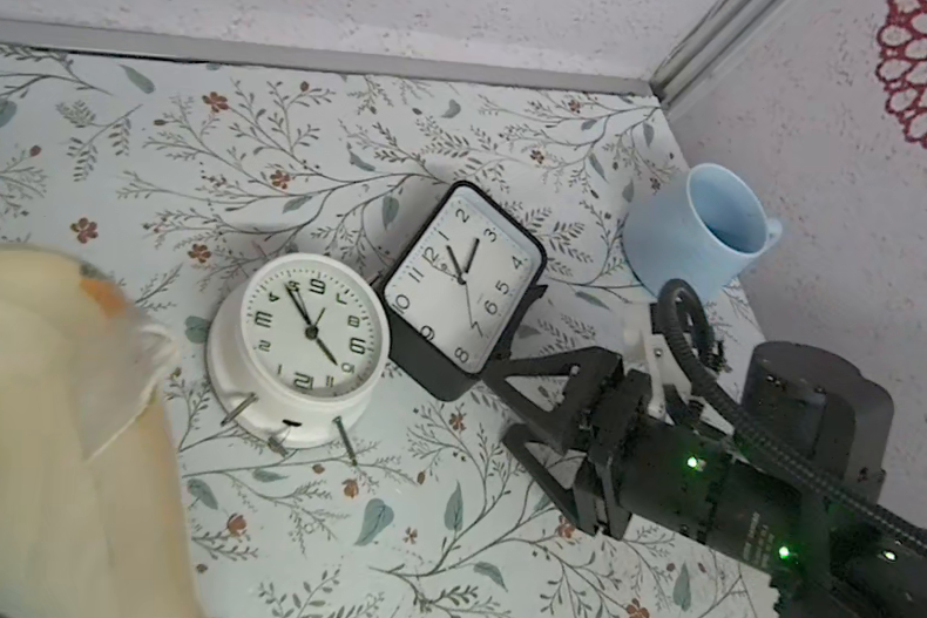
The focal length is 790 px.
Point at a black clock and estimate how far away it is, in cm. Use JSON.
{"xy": [457, 291], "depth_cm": 56.9}
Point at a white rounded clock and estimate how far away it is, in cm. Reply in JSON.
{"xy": [299, 331], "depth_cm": 49.5}
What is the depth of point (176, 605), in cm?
19.9
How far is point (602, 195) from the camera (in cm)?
72.7
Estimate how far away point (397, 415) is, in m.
0.54
